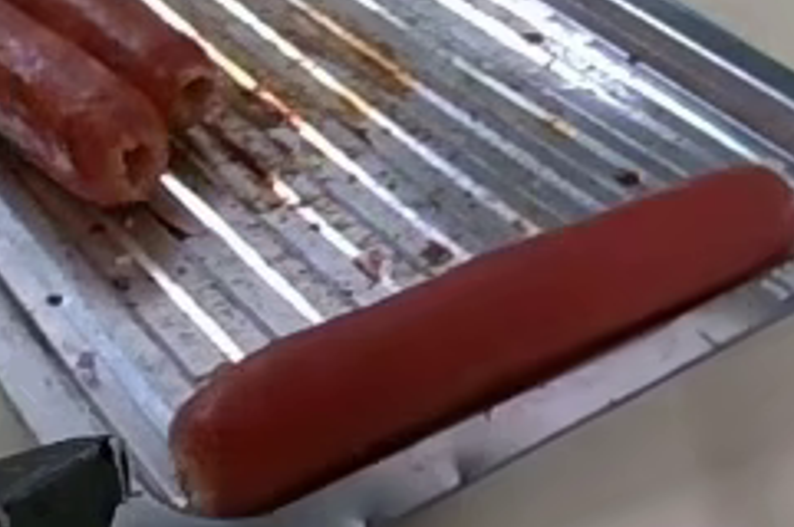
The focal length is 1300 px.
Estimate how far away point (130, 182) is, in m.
0.182
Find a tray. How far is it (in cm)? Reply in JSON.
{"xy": [453, 83], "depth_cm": 22.9}
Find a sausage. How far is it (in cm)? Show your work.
Position in the image: (344, 393)
Edge pixels: (456, 267), (515, 392)
Size in the image = √((515 − 456)² + (392 − 267)²) = 138 px
Actual size ≈ 1.6 cm
Distance = focal length × actual size ÷ size in the image = 1300 × 1.6 ÷ 138 = 15.1 cm
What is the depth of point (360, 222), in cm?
19.2
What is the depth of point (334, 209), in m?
0.195
